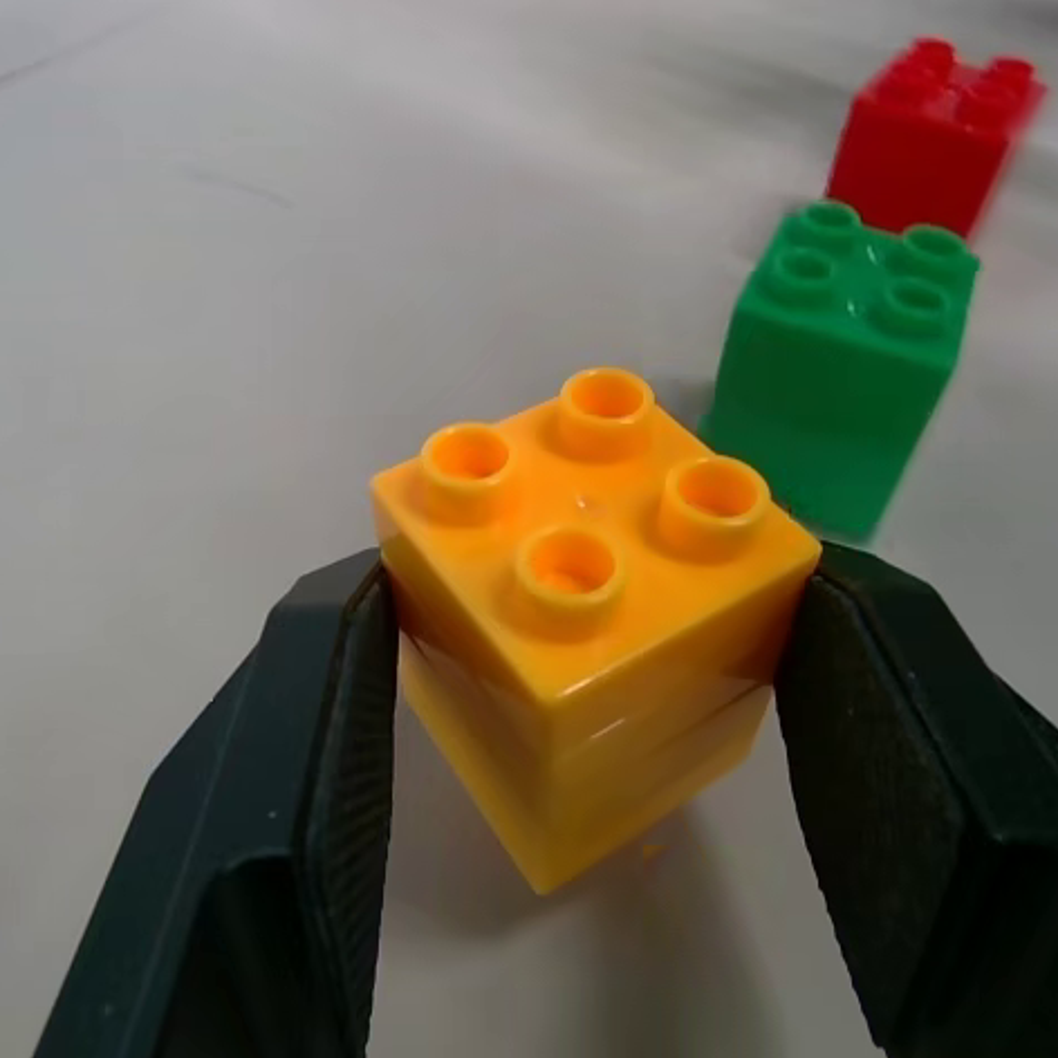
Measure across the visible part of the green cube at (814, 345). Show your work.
True span: about 3.1 cm
Edge pixels: (737, 307), (936, 407)
Span in pixels = sqrt((936 - 737)^2 + (407 - 307)^2) = 223 px
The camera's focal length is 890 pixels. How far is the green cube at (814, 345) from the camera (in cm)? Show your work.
Distance = focal length * true span / span in pixels = 890 * 3.1 / 223 = 12.4 cm
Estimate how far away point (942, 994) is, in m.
0.064
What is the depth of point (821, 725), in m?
0.083
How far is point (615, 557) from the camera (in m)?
0.077
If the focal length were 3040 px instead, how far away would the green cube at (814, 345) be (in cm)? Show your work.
Distance = focal length * true span / span in pixels = 3040 * 3.1 / 223 = 42.3 cm
